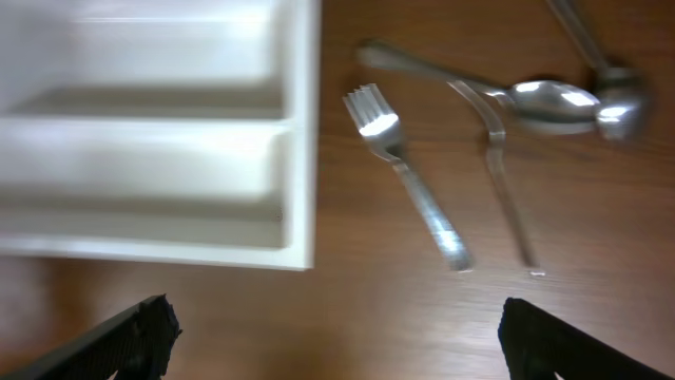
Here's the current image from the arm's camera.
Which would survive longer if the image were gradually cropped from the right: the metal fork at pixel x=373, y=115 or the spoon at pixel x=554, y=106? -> the metal fork
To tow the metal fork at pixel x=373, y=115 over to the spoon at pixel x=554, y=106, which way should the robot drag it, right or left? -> right
